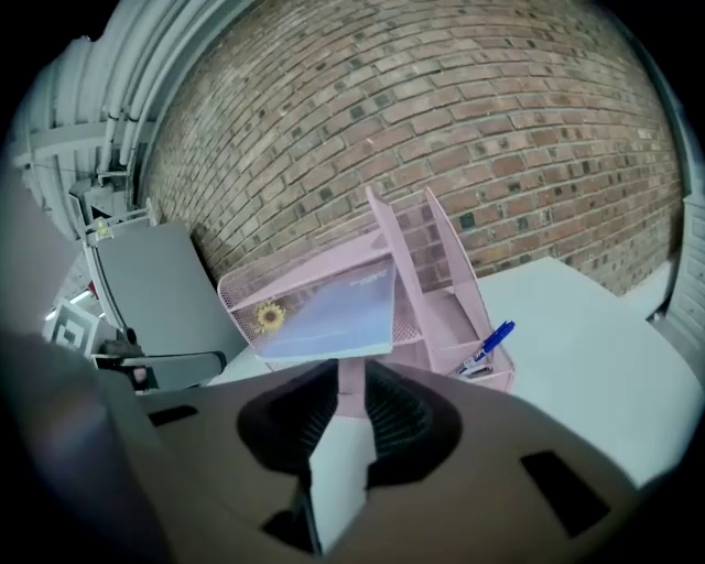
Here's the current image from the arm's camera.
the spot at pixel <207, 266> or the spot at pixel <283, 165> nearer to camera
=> Going with the spot at pixel <283, 165>.
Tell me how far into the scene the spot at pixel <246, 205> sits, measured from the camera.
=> Maybe 586 mm.
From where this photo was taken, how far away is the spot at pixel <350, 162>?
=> 428 mm.
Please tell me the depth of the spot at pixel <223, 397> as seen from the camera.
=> I'd say 48 mm.
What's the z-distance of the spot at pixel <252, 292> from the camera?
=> That's 232 mm.
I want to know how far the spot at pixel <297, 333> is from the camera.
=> About 219 mm from the camera.
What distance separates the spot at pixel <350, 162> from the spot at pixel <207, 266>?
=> 994 mm or so.
